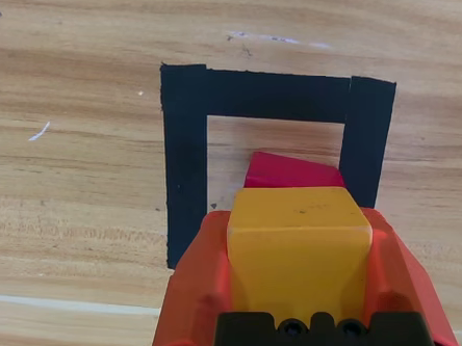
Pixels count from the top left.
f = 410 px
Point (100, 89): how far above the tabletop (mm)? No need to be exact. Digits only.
0
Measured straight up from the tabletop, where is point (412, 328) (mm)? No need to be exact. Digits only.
119
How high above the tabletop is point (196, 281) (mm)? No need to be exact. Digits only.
95
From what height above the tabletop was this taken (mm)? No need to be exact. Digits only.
184
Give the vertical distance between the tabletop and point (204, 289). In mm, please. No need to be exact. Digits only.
98
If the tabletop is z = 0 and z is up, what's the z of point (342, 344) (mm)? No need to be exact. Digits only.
124
